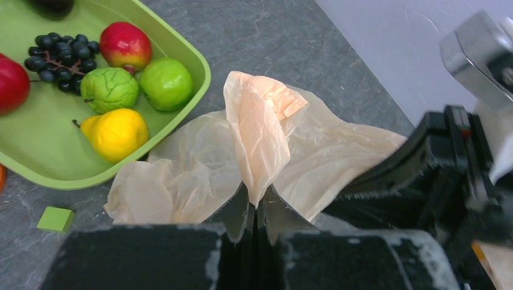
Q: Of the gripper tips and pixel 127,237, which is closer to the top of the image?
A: The gripper tips.
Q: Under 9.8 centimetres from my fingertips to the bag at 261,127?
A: Yes.
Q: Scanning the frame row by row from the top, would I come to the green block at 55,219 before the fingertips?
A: No.
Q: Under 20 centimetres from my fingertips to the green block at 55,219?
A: No.
